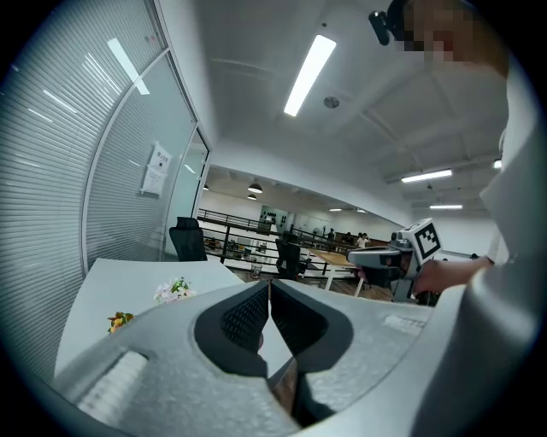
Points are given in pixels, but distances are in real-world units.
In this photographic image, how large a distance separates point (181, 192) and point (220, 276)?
1.48 m

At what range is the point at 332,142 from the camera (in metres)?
3.03

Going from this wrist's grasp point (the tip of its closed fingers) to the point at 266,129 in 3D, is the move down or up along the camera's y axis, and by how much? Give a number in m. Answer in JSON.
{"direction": "up", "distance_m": 2.118}

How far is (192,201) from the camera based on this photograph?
2195mm

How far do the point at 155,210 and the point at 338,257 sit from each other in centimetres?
318.7

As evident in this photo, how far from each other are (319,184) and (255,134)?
1.92m

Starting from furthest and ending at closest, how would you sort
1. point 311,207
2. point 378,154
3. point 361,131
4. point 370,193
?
point 311,207
point 370,193
point 378,154
point 361,131

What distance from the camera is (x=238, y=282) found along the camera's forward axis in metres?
0.89

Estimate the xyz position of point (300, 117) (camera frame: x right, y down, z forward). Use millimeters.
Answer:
(685, -2309, 2509)

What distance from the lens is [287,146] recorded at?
2813 millimetres

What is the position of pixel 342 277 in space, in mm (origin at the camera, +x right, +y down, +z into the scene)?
(2010, 1711, 3170)

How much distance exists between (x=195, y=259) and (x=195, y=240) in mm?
258

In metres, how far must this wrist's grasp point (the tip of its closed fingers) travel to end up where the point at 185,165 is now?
2.06

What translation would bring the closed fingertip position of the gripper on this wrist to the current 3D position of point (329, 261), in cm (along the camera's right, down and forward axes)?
(102.9, 73.4, 199.2)

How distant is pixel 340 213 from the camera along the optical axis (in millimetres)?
4926

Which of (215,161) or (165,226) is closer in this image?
(165,226)

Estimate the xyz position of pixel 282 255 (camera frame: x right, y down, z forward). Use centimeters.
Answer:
(21.1, 69.3, 226.0)

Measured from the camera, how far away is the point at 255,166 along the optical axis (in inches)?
104.50

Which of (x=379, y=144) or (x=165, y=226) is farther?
(x=379, y=144)

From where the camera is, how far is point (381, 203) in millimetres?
3526

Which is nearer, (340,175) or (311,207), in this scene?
(340,175)

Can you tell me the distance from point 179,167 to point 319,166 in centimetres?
294.4

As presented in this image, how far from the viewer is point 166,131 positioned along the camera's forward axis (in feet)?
3.03

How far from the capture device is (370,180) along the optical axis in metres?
3.39

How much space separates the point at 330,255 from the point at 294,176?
194.2 centimetres

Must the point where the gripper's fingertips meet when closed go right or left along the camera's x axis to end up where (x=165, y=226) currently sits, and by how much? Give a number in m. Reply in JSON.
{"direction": "left", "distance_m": 1.336}

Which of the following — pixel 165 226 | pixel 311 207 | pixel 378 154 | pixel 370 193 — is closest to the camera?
pixel 165 226
